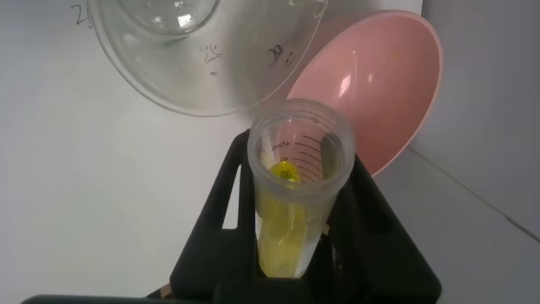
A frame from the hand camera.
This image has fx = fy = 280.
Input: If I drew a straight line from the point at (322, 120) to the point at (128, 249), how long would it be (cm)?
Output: approx 26.4 centimeters
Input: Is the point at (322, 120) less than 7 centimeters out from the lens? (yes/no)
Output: no
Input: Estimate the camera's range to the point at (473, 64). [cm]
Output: 26.0 centimeters.
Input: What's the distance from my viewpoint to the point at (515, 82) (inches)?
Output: Roughly 9.3 inches.
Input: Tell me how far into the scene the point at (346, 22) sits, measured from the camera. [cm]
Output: Roughly 17.2 centimeters.
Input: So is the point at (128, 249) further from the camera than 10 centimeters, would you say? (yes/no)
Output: yes
